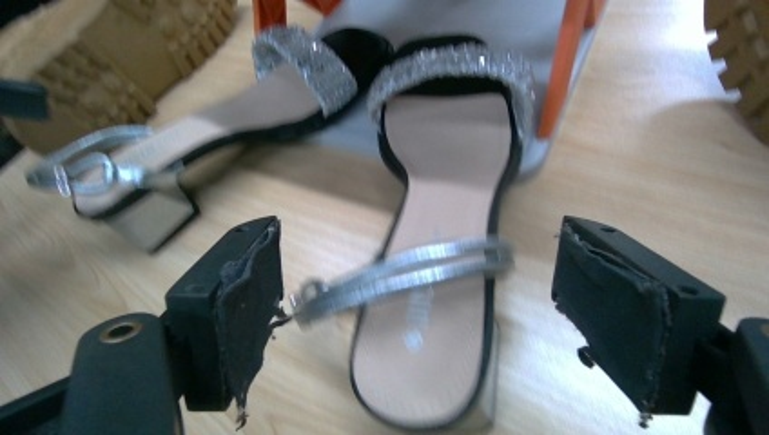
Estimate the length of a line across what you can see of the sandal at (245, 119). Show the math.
Actual size ≈ 23.6 cm
Opposite edges: (80, 215), (384, 40)
Size in the image = sqrt((384 - 80)^2 + (215 - 40)^2) = 351 px
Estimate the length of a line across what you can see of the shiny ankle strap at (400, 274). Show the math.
Actual size ≈ 1.4 cm
Opposite edges: (395, 255), (404, 290)
Size in the image = sqrt((404 - 395)^2 + (290 - 255)^2) = 36 px
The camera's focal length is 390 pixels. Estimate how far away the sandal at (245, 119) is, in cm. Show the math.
Depth = focal length * actual size / size in the image = 390 * 23.6 / 351 = 26.2 cm
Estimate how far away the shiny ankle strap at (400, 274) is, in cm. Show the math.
Depth = focal length * actual size / size in the image = 390 * 1.4 / 36 = 15.2 cm
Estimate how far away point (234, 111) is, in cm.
29.2
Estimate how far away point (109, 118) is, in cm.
35.8
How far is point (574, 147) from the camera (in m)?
0.23
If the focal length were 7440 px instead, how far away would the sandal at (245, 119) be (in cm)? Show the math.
Depth = focal length * actual size / size in the image = 7440 * 23.6 / 351 = 500.2 cm
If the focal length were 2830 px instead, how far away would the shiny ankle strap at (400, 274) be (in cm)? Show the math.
Depth = focal length * actual size / size in the image = 2830 * 1.4 / 36 = 110.1 cm
